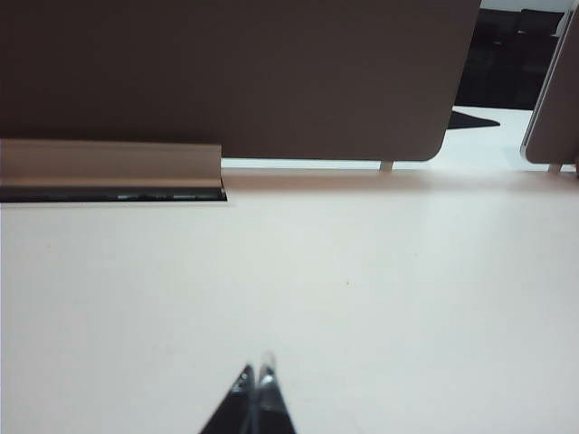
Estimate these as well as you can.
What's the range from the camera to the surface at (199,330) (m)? About 0.346 m
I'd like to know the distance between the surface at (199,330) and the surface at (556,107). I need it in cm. About 82.1 cm
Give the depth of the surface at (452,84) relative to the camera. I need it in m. About 0.732 m
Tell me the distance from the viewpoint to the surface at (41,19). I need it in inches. About 21.0 in
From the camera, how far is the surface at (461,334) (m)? About 0.375 m
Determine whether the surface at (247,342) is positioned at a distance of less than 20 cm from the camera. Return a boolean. False
